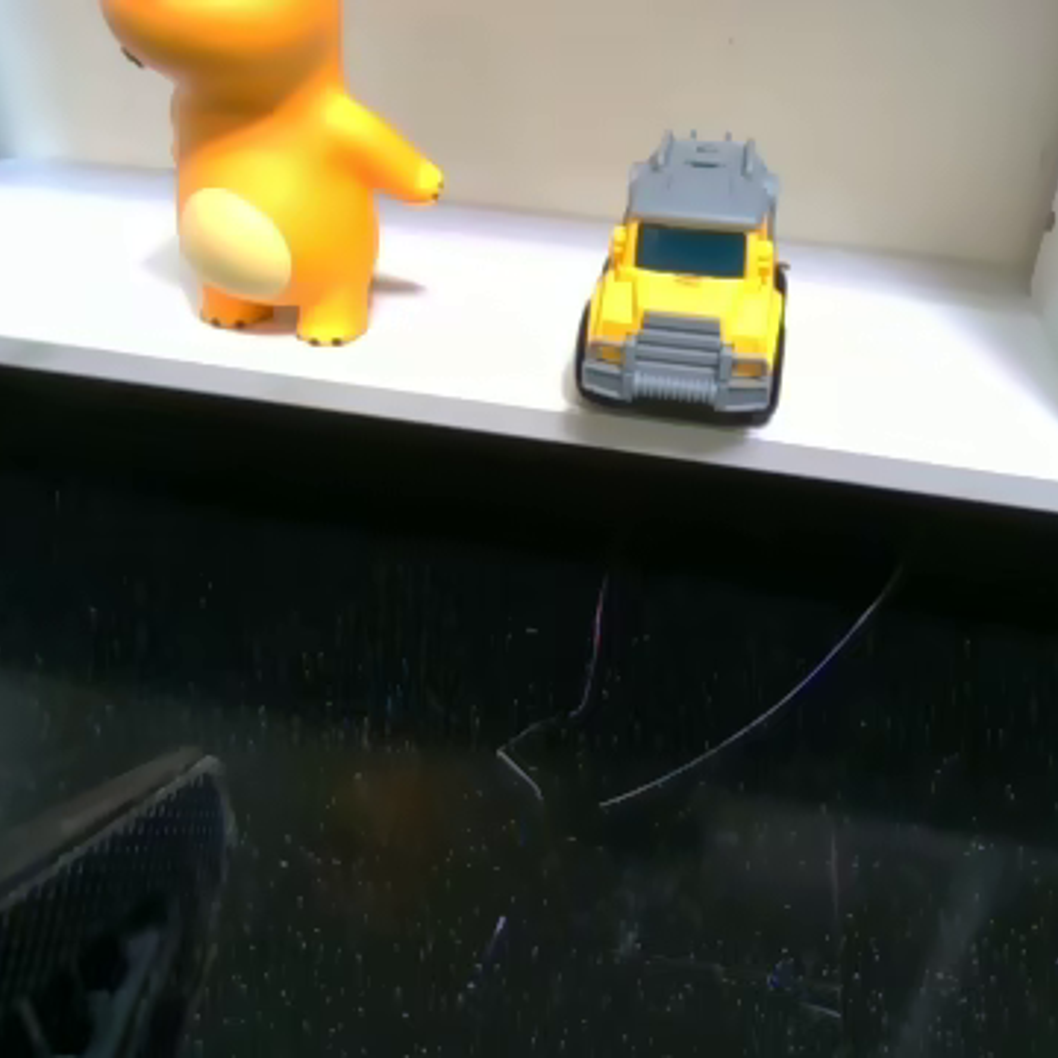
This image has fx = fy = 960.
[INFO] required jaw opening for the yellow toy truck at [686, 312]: 5.5 cm
